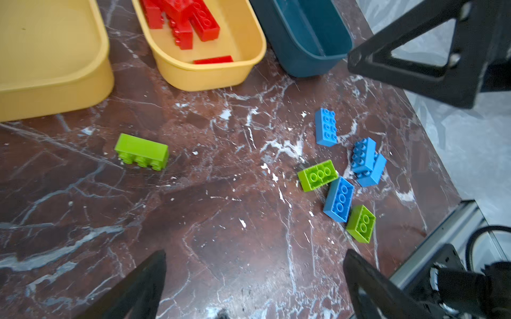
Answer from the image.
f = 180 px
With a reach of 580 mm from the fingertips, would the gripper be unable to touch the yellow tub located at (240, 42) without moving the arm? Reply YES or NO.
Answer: NO
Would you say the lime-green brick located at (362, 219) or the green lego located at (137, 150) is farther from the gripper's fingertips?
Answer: the lime-green brick
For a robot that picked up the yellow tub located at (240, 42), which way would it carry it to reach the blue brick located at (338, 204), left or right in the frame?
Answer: right
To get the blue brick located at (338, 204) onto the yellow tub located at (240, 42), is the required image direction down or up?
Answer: up
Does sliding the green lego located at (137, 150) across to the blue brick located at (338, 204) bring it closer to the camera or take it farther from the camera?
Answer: farther
